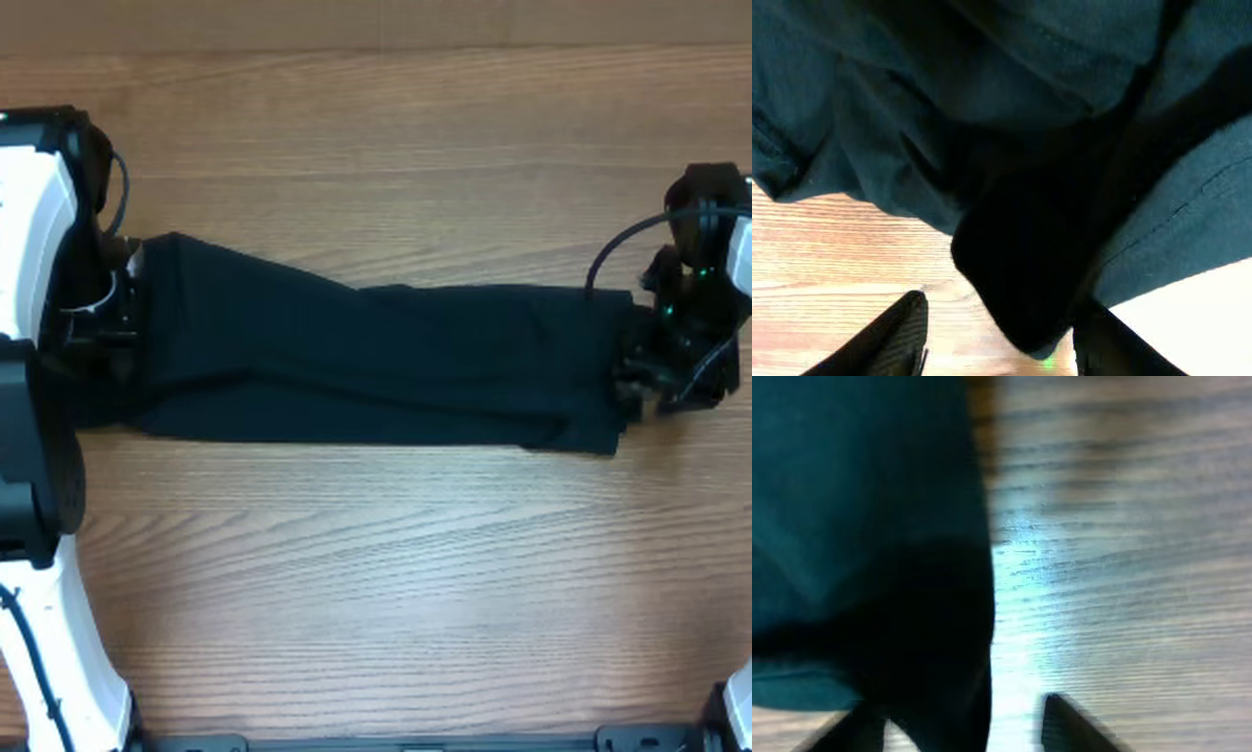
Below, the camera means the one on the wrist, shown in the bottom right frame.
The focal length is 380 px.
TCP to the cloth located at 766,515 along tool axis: 4.1 cm
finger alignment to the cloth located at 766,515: 6.0 cm to the left; 3.9 cm up
